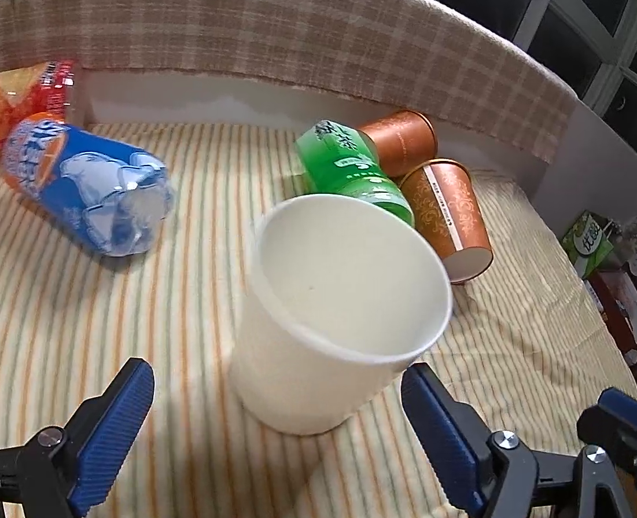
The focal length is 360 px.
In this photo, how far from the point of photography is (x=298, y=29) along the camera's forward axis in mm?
285

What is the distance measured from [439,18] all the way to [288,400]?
0.38 metres

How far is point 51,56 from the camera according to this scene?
0.723 ft

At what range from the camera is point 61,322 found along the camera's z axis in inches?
6.40

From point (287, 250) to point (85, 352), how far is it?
0.407 ft

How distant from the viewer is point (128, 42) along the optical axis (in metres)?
0.24

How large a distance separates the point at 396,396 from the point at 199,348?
0.12 metres

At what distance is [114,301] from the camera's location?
0.18 meters

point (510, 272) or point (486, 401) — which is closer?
point (486, 401)

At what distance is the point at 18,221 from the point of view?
19.2 cm

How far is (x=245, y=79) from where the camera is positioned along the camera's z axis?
0.31m

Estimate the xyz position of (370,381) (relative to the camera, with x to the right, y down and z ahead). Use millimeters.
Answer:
(18, 41, 115)

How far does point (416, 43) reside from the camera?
32.1 cm

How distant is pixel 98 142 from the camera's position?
17.7 centimetres

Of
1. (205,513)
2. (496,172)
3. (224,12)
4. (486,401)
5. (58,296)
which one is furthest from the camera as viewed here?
(496,172)

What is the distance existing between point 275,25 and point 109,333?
29.0cm

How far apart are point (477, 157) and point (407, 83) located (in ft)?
0.60

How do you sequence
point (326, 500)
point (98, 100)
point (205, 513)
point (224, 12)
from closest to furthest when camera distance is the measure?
point (205, 513)
point (326, 500)
point (224, 12)
point (98, 100)

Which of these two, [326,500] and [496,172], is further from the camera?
[496,172]

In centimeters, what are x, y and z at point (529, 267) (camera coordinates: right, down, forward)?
(24.9, 0.7, 36.5)

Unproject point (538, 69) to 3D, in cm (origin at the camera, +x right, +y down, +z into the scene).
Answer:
(31.1, -25.7, 36.9)

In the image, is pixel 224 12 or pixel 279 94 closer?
pixel 224 12

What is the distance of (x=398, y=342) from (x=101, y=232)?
0.16m
